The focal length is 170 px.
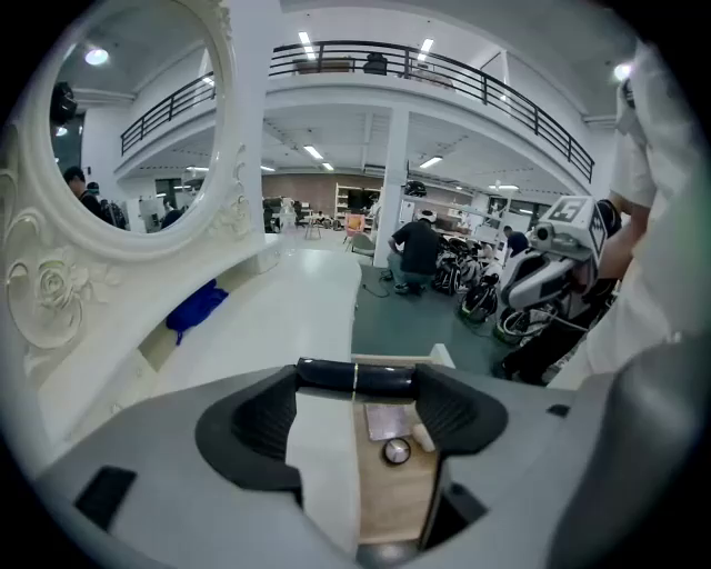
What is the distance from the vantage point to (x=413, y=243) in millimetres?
1750

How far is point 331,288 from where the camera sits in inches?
17.89

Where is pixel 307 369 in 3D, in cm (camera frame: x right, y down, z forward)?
(-2.8, 5.0, 9.0)

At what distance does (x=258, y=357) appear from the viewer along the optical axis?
23.8 cm

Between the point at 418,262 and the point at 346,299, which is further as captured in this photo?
the point at 418,262

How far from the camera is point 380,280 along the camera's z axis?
236.3cm

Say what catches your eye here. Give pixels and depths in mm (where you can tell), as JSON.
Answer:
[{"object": "packet", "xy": [389, 420], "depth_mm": 277}, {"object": "round compact", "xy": [397, 451]}, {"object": "open wooden drawer", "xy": [387, 503]}]

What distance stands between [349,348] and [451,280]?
7.002 feet

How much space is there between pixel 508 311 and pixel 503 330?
206mm

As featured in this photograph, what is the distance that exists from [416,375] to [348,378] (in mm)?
38

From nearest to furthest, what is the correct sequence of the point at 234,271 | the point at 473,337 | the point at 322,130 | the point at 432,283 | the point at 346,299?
the point at 346,299 < the point at 234,271 < the point at 473,337 < the point at 432,283 < the point at 322,130

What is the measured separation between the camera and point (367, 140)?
3.10 m

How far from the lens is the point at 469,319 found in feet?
5.33

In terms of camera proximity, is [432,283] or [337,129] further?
[337,129]

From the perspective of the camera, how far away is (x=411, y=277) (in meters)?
1.93

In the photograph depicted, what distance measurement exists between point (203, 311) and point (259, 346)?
0.593 feet

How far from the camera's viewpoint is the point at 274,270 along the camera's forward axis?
527 millimetres

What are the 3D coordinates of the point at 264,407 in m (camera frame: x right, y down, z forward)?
(-0.035, 0.048, 0.051)
